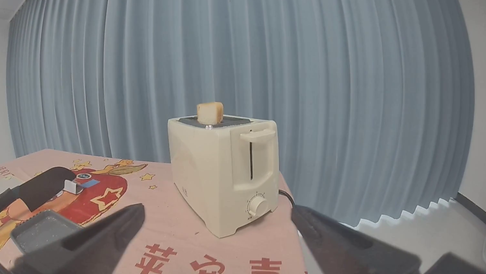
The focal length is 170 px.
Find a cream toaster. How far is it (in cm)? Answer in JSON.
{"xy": [224, 159], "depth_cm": 20.3}
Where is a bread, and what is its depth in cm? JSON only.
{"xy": [211, 111], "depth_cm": 27.1}
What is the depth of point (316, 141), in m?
0.878
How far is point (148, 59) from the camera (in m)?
0.973
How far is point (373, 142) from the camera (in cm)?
80.1
